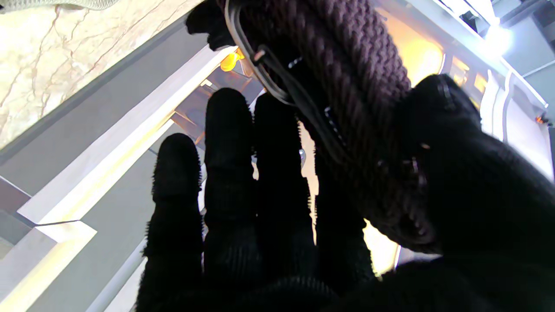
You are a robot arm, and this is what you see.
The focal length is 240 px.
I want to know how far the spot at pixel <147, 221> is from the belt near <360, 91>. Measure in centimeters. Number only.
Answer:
36.9
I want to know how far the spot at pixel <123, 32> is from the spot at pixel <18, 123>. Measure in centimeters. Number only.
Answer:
20.6
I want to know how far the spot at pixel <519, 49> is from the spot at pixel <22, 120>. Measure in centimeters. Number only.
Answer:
472.6
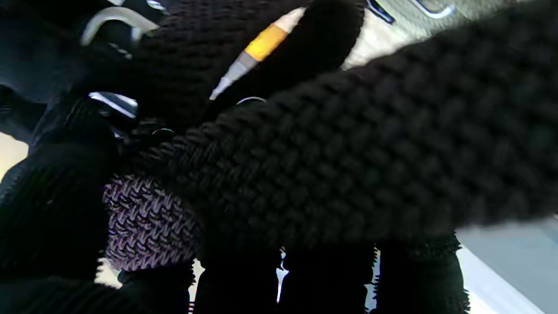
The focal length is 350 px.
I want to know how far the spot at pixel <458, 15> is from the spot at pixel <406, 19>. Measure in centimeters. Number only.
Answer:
3.5
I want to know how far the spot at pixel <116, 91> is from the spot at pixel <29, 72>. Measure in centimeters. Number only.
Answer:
2.5
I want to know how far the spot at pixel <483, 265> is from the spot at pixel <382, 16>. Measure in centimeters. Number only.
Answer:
27.9
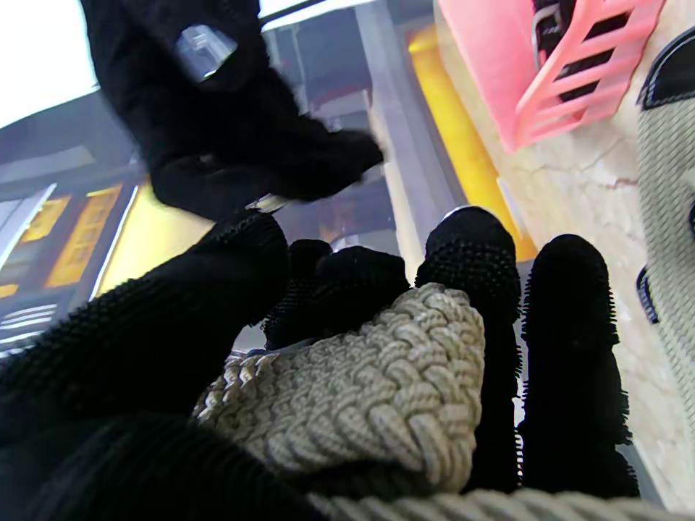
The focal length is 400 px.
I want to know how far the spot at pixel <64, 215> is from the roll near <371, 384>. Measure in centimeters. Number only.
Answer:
87.5
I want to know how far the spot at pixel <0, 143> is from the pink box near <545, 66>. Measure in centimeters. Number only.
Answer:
125.2
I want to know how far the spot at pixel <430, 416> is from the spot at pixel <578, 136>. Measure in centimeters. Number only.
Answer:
35.1
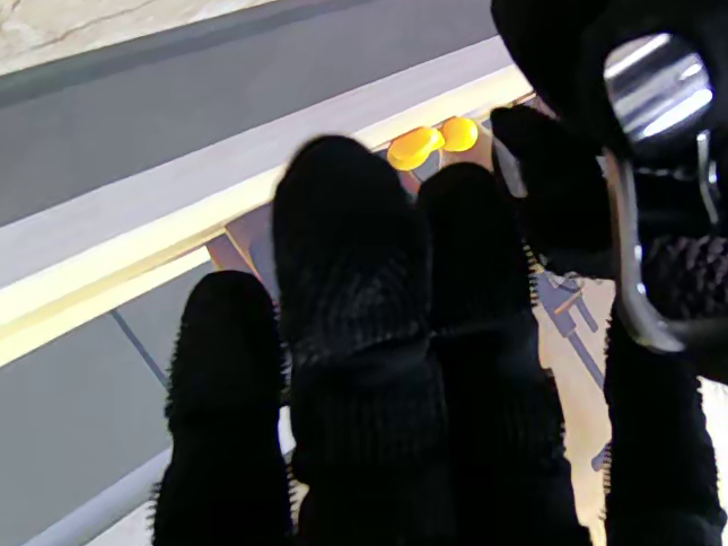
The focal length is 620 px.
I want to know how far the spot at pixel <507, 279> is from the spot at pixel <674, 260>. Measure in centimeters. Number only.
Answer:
2.8
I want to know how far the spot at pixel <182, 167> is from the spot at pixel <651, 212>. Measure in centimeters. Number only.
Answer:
39.3
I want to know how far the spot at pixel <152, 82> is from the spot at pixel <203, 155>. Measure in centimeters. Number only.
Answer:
5.9
